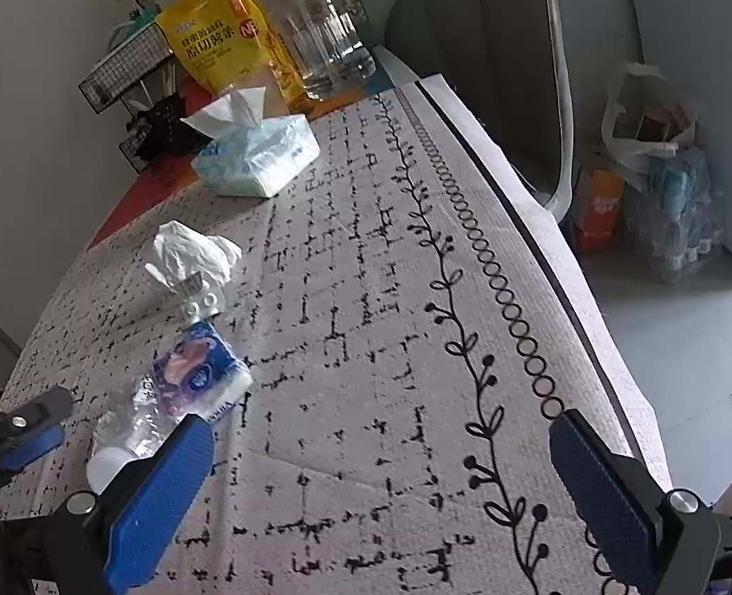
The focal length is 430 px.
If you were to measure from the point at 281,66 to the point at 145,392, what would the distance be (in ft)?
2.084

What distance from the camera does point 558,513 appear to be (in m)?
0.135

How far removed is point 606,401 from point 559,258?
10.1 cm

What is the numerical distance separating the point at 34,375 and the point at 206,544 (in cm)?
42.1

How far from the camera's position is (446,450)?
0.174 meters

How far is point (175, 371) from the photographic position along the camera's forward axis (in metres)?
0.254

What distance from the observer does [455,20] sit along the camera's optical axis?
0.769 metres

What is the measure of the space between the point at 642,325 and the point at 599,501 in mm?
1050

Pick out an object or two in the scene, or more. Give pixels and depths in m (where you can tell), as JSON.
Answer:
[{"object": "clear jar", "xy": [321, 39]}, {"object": "table", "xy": [367, 343], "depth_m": 0.237}]

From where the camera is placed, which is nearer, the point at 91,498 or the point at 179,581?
the point at 91,498

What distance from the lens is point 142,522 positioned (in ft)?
0.232

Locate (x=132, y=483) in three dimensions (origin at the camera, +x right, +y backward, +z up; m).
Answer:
(-0.051, -0.076, -0.040)

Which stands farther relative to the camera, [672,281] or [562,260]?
[672,281]

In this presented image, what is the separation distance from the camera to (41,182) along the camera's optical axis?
3.314ft

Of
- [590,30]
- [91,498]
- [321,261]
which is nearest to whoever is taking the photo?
[91,498]

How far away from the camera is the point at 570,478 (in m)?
0.093

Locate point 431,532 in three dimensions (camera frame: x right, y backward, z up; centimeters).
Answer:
(2.6, -15.1, -9.4)

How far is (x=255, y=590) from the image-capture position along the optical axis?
0.157 metres
